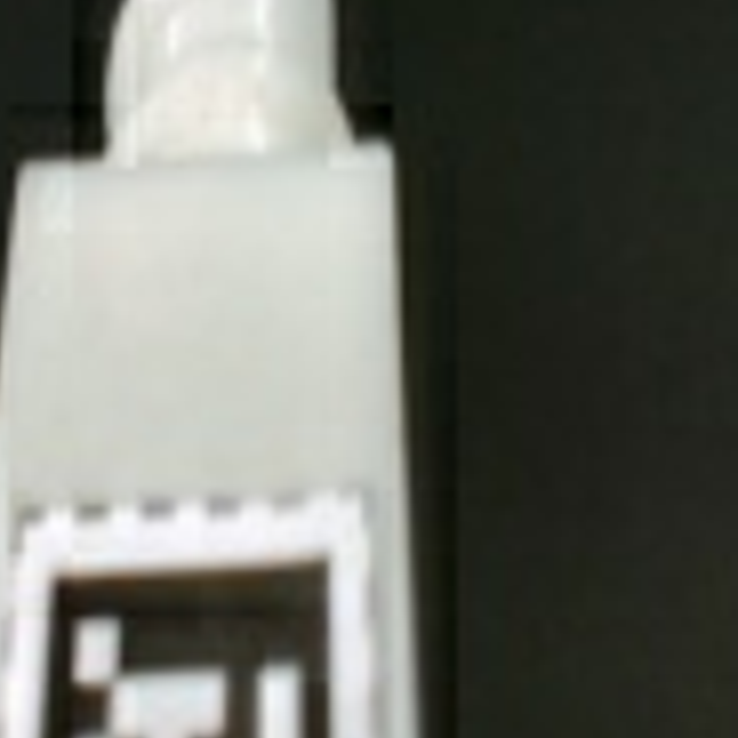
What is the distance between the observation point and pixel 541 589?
0.402 feet

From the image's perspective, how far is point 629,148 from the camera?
142mm

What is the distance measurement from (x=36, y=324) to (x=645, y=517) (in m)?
0.061

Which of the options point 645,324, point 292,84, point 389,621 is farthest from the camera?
point 645,324

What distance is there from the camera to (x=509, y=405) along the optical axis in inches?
5.12

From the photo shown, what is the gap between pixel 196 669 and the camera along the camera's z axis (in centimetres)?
8.4

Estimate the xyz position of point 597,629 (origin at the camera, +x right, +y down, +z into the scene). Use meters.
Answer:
(0.021, 0.014, 0.121)

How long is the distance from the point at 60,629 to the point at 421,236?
62mm

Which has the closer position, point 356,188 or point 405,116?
point 356,188

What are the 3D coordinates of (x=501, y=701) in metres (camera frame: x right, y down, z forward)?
(0.012, 0.017, 0.118)

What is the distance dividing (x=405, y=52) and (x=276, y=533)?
0.067 m

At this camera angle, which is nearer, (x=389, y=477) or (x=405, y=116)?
(x=389, y=477)

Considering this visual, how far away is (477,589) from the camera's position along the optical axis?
12.2cm

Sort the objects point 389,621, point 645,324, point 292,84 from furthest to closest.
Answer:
point 645,324, point 292,84, point 389,621

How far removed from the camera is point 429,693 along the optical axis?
0.119 metres

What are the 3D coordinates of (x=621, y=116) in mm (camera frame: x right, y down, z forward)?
(28, -16, 144)

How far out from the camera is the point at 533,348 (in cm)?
13.3

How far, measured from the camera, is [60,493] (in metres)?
0.090

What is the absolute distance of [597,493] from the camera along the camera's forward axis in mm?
126

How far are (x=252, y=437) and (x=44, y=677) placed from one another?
0.017 metres

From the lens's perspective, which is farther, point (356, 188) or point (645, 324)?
point (645, 324)

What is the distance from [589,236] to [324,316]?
51 mm

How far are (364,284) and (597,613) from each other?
38mm
